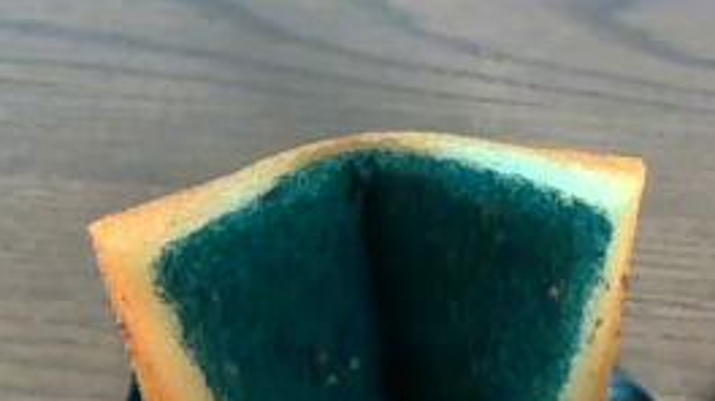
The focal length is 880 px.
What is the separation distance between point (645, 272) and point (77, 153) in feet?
0.814

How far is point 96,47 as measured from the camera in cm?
41.0

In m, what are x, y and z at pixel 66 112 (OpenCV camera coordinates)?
(-0.127, -0.038, 0.393)

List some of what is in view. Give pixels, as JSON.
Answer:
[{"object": "folded sponge", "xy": [380, 367]}]

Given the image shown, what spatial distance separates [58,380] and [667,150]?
279 millimetres

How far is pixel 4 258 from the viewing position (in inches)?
14.09

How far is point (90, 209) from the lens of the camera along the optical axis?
1.215 feet

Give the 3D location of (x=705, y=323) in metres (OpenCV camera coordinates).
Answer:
(0.146, 0.052, 0.359)

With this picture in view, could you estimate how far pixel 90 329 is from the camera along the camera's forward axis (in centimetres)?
34.5

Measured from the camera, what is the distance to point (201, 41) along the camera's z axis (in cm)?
41.4

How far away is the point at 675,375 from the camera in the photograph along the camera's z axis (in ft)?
1.142

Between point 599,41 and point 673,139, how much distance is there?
0.200ft

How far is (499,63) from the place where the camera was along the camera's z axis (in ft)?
1.369

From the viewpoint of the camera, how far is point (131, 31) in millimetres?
415

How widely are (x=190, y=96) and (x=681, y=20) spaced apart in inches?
9.48
